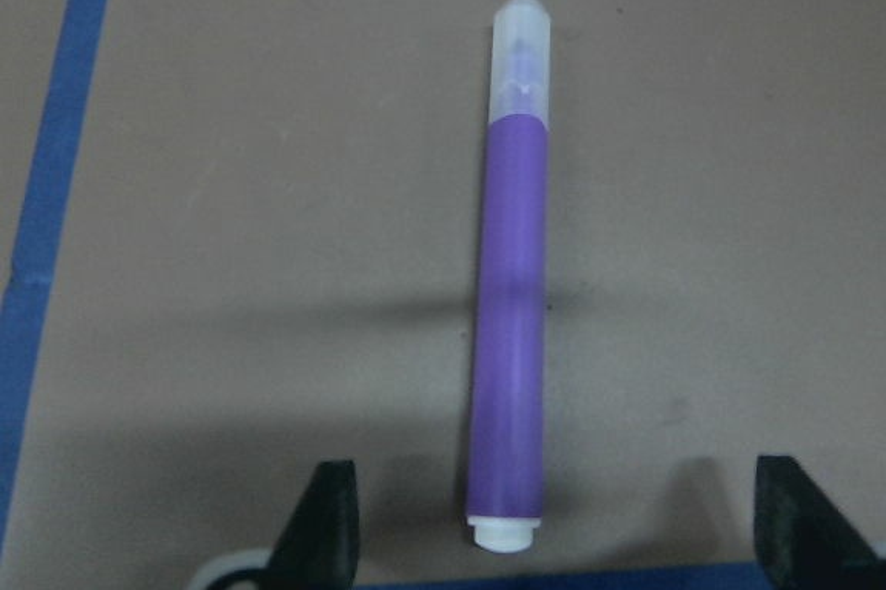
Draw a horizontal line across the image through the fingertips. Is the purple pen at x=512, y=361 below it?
no
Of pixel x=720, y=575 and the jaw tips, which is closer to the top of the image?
the jaw tips
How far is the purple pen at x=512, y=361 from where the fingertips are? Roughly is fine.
about 3 centimetres
